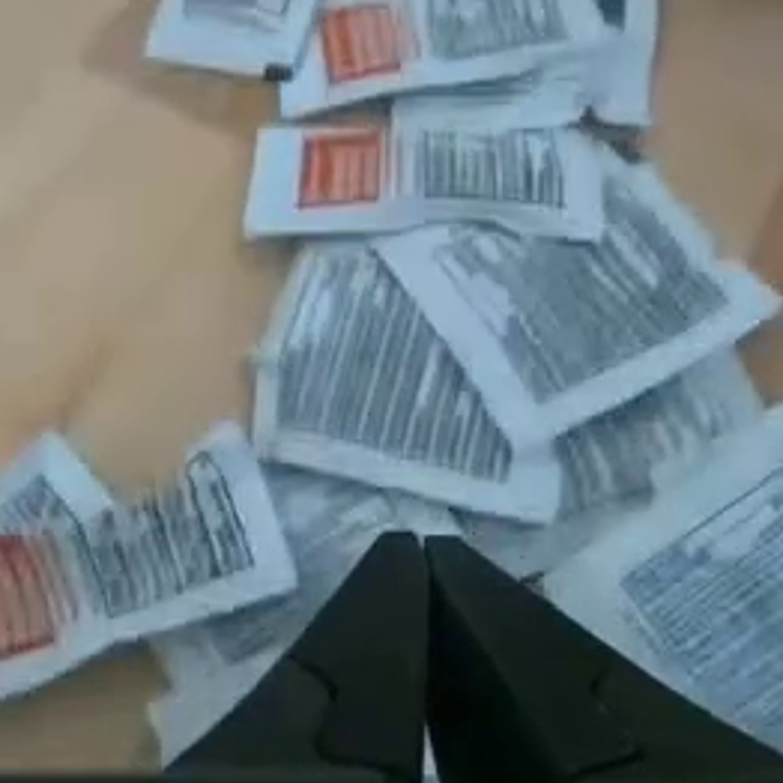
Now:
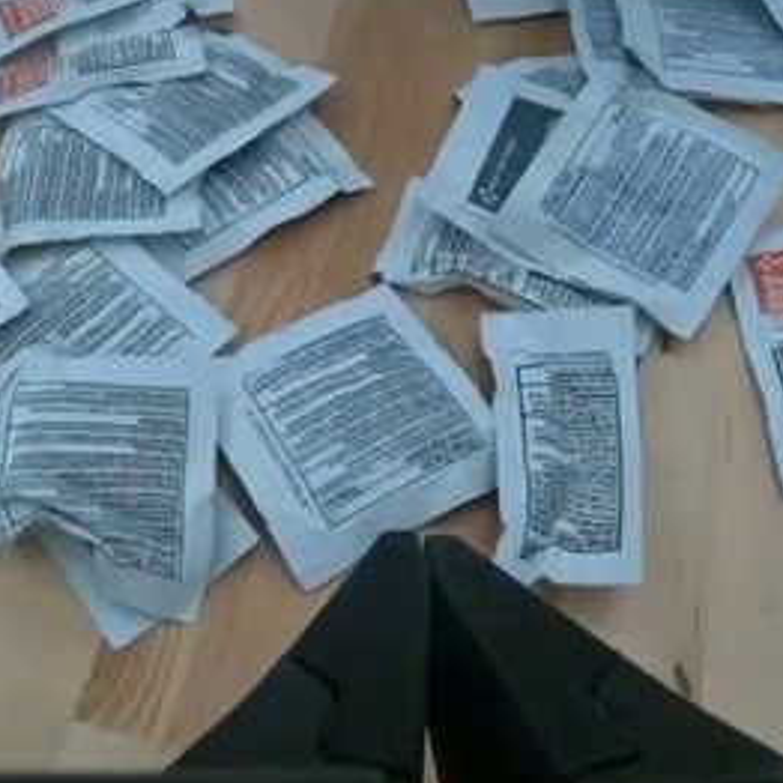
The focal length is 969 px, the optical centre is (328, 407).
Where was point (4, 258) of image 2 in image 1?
[268, 469]
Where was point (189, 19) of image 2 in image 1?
[585, 122]
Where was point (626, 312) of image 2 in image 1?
out of view
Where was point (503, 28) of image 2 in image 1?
out of view
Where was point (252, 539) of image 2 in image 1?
out of view
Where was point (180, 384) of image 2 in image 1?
out of view
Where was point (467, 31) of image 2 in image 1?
out of view
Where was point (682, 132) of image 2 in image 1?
out of view
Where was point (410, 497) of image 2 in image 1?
out of view
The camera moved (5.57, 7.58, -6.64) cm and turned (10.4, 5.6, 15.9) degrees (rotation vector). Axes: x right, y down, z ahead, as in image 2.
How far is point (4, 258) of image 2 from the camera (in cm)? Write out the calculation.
Match in image 1: (268, 469)
Lens distortion: small
Without the rotation = (268, 469) rotated by (-10.4, -5.6, -15.9) degrees = (215, 677)
Disparity in y = 677 - 258 = 419 px
Pixels from centre = 677 - 407 = 270 px
Depth = (focal length × move down - pixels from centre × move ahead) / disparity = (969 × 7.58 - 270 × (-6.64)) / 419 = (7345.02 - (-1792.8)) / 419 = 9137.82 / 419 = 21.8 cm
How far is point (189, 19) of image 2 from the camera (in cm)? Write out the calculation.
Match in image 1: (585, 122)
Lens distortion: small
Without the rotation = (585, 122) rotated by (-10.4, -5.6, -15.9) degrees = (420, 264)
Disparity in y = 264 - 19 = 245 px
Pixels from centre = 264 - 407 = -143 px
Depth = (focal length × move down - pixels from centre × move ahead) / disparity = (969 × 7.58 - (-143) × (-6.64)) / 245 = (7345.02 - 949.52) / 245 = 6395.5 / 245 = 26.1 cm
